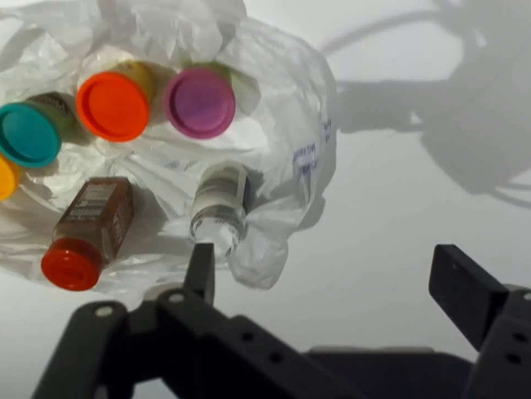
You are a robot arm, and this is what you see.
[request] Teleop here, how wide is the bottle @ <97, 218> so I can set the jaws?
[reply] 5.3 centimetres
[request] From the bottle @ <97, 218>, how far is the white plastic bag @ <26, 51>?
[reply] 13.4 centimetres
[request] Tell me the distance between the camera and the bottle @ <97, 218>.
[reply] 33.2 centimetres
